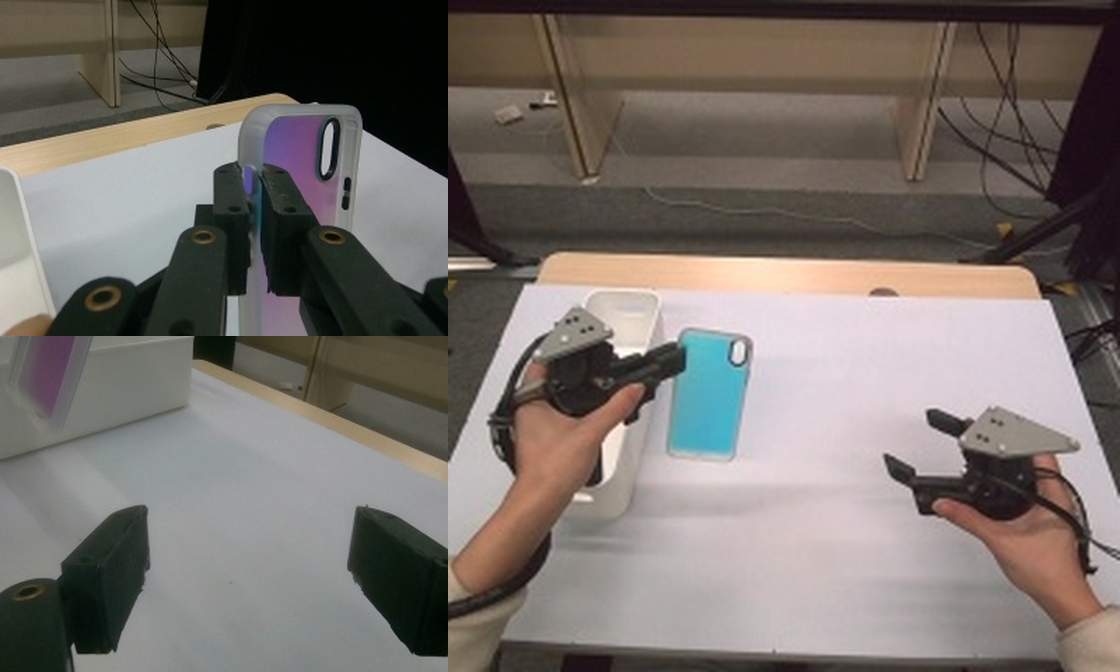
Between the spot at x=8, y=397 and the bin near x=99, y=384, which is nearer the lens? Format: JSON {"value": "spot at x=8, y=397"}
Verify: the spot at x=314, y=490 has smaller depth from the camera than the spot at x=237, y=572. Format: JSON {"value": false}
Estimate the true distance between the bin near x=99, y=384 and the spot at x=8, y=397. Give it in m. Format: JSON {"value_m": 0.089}
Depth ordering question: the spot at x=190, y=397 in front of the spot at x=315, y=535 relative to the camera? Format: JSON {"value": false}
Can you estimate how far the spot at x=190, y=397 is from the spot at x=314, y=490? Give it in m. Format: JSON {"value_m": 0.256}
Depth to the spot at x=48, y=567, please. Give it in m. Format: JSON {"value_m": 0.223}
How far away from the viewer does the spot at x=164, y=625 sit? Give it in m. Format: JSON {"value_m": 0.197}
